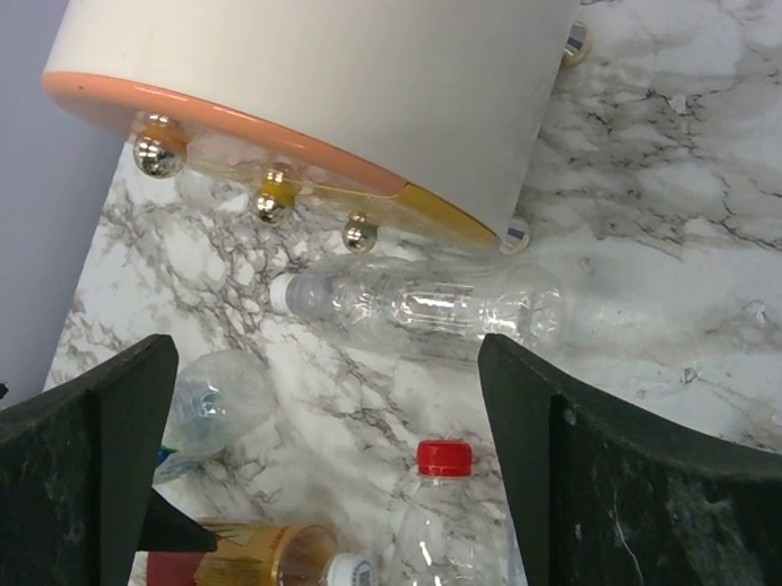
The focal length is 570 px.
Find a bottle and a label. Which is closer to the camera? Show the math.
Bottle: at (390, 306), depth: about 41.5 cm
Label: at (258, 553), depth: about 37.3 cm
Depths: 37.3 < 41.5
Answer: label
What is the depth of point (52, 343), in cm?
75.4
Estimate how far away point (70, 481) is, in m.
0.092
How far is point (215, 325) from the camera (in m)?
0.534
